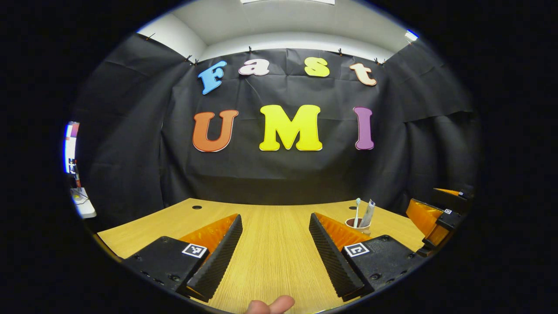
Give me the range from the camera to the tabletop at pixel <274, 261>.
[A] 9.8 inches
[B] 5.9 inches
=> A
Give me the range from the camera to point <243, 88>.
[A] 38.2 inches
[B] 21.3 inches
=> B
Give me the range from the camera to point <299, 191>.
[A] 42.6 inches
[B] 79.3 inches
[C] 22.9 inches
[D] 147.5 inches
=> C
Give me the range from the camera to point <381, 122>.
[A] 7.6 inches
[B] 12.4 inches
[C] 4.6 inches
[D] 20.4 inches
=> D
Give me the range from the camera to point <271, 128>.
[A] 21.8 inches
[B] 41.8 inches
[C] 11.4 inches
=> A
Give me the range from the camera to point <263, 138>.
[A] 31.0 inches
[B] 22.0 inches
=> B
